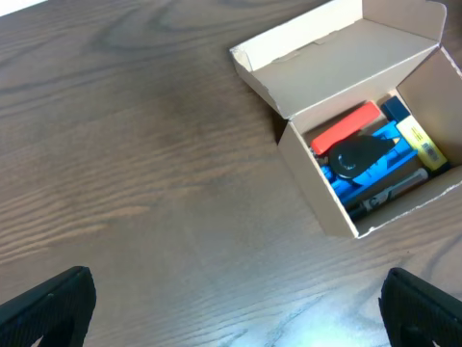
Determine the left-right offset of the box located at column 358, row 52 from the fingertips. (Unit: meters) right by 0.149 metres
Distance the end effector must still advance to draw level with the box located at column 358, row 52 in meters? 0.329 metres
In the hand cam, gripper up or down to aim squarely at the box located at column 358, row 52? up
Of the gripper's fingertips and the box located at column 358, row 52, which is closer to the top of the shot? the box located at column 358, row 52
